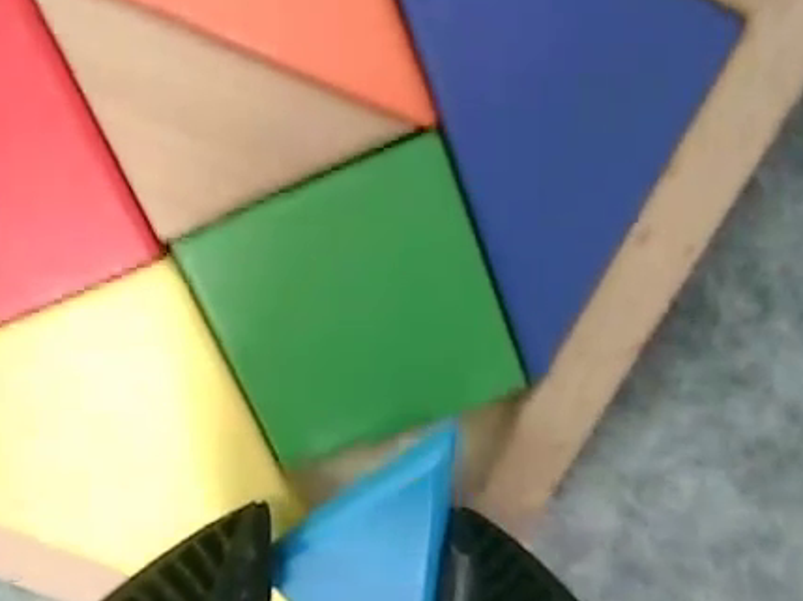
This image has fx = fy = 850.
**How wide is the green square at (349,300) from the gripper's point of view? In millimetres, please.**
It measures about 38mm.

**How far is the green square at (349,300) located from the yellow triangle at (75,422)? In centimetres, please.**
roughly 4.6cm

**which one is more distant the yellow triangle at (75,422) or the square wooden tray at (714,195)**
The yellow triangle is deeper.

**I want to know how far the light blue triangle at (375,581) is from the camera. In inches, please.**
Looks like 4.6in.

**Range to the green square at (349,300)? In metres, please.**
0.115m.

